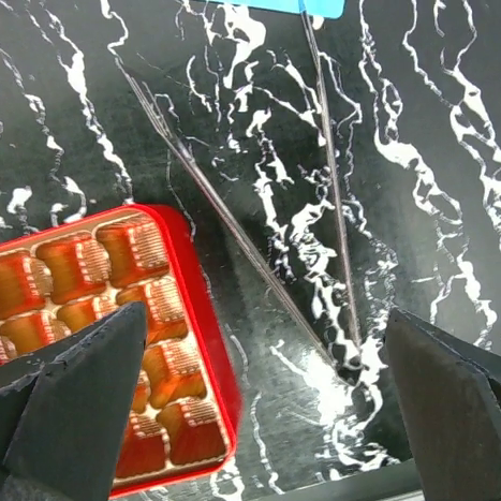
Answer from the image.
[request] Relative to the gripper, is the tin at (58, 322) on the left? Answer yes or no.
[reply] yes
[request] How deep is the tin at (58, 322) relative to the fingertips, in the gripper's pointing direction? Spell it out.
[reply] eighty-eight millimetres
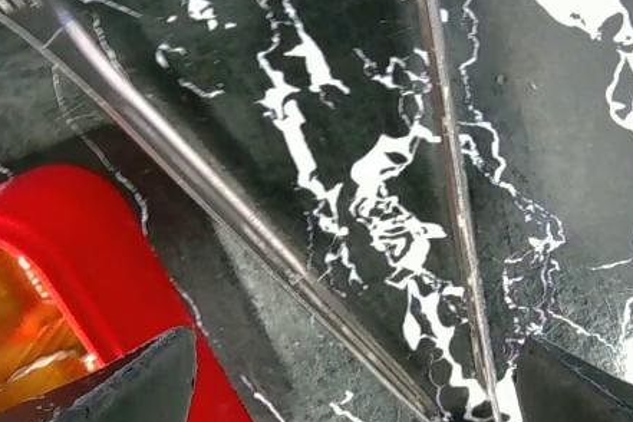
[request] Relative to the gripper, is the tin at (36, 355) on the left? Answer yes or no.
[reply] yes
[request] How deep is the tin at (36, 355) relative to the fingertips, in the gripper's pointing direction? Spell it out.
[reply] twenty-two millimetres
